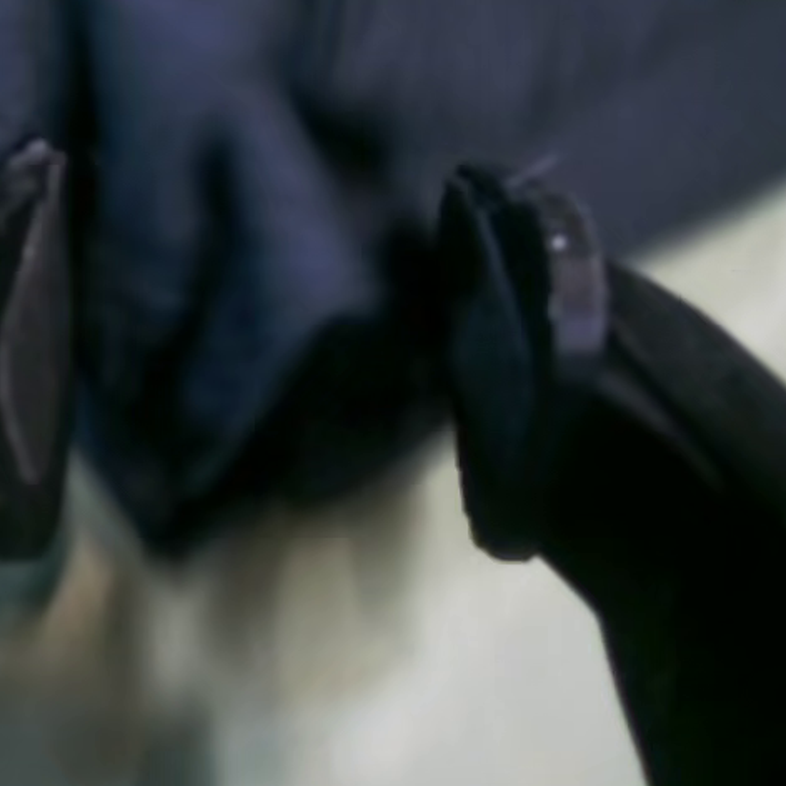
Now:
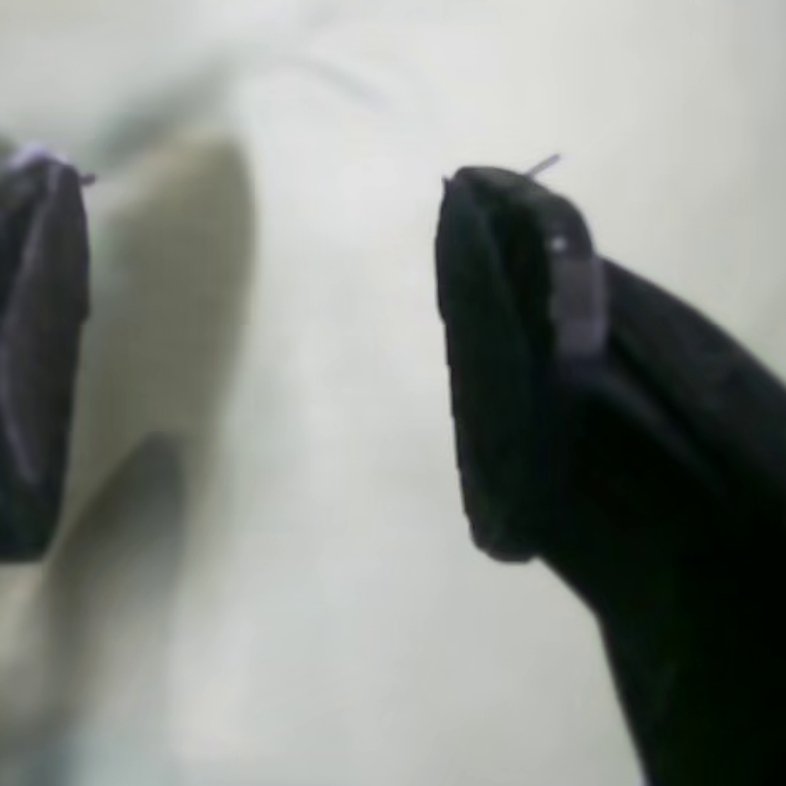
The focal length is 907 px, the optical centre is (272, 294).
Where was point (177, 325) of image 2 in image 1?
hidden
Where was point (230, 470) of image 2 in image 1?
hidden
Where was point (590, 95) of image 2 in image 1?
out of view
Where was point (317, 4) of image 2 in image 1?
out of view
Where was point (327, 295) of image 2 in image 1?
out of view
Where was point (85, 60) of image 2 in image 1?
hidden
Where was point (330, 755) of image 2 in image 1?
out of view
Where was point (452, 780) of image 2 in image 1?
out of view
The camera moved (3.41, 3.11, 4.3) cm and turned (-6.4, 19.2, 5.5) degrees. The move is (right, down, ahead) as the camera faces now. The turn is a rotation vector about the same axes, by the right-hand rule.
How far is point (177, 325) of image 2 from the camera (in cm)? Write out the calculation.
Same point in image 1: hidden, so can't triangulate
Estimated depth ≈ 14.9 cm
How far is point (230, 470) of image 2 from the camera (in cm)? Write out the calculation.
Same point in image 1: hidden, so can't triangulate
Estimated depth ≈ 15.7 cm
